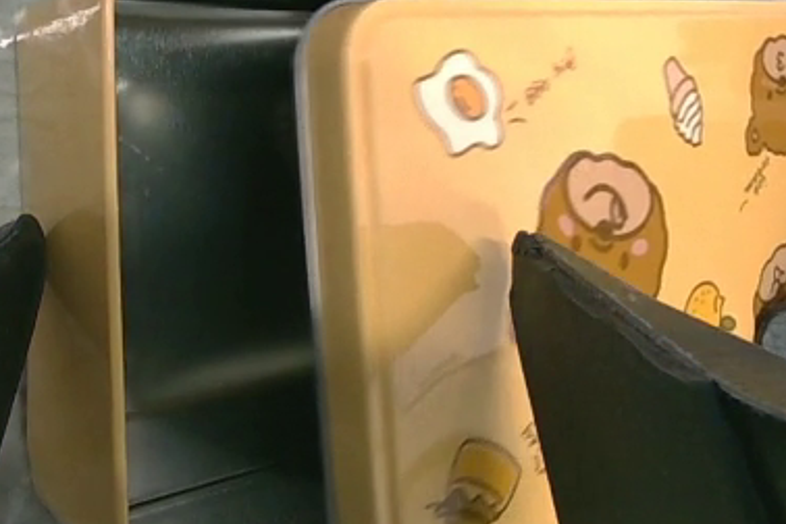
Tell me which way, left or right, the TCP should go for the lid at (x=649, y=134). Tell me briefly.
To bring the tool in line with the lid at (x=649, y=134), nudge it right.
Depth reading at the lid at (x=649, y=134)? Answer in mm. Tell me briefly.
The depth of the lid at (x=649, y=134) is 187 mm.
